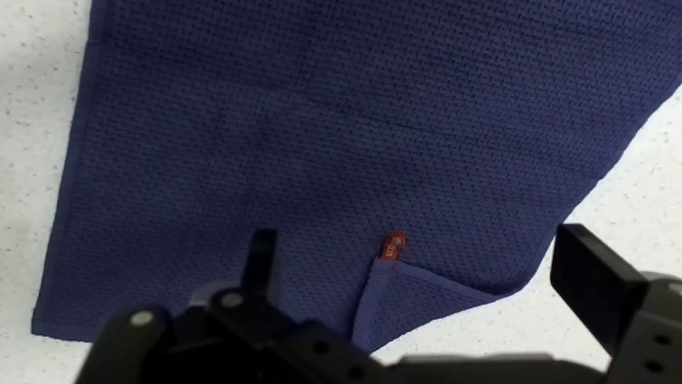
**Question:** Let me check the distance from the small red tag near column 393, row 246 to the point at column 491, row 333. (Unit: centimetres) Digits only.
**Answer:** 14.4

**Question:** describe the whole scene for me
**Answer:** A navy blue textured cloth is spread over a light speckled surface, with one corner folded over near the bottom. A small reddish-brown tag sits at the tip of the fold. Black gripper parts show along the lower edge and right side of the view.

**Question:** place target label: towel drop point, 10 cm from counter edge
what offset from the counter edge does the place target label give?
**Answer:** The label gives an offset of 10 cm from the counter edge.

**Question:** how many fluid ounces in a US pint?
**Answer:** There are 16 US fluid ounces in a US pint.

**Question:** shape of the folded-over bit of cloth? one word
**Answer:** Triangular

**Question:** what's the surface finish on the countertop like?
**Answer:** It's a pale surface scattered with small darker speckles.

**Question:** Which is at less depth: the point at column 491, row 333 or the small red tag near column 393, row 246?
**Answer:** small red tag near column 393, row 246

